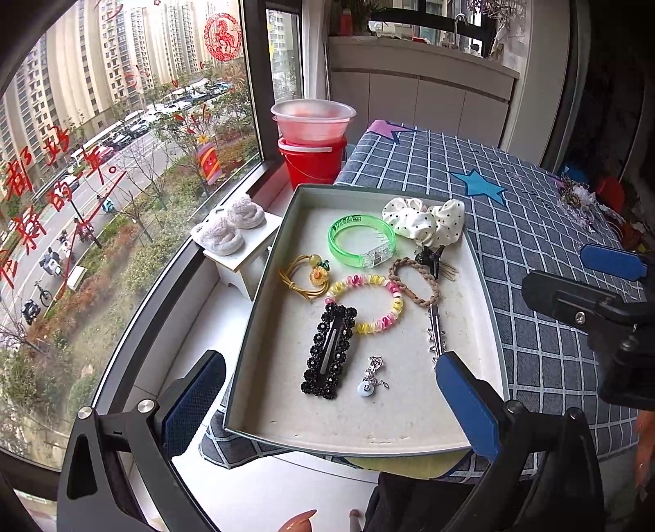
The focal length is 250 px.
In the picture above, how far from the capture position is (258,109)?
1.005m

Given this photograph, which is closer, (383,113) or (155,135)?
(155,135)

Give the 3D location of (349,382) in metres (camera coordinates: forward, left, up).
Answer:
(0.192, -0.015, -0.082)

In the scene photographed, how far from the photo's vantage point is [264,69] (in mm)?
842

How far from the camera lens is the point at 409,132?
0.561 m

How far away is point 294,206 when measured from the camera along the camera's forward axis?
29.8 centimetres

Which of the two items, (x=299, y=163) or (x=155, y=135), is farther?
(x=299, y=163)

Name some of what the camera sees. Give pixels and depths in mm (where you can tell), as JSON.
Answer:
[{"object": "yellow flower tie", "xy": [304, 276]}, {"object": "green bangle", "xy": [362, 239]}, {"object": "black beaded clip", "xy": [329, 352], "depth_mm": 197}, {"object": "plastic bowl", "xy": [312, 143], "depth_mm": 1014}, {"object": "small charm", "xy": [370, 378], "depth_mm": 191}, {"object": "dotted white scrunchie", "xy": [425, 221], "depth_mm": 258}]

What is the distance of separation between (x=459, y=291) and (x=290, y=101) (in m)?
1.275

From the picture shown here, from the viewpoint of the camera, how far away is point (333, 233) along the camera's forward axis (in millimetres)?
286

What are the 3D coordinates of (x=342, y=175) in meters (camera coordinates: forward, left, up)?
(0.393, -0.019, 0.173)

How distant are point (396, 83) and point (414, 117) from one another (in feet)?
0.806

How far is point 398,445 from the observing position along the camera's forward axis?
0.159 m

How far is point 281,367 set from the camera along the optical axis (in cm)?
20.1

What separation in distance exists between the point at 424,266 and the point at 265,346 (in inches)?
7.25

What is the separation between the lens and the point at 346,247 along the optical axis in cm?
28.3

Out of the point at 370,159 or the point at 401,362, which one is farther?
the point at 370,159

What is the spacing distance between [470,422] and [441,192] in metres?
0.378
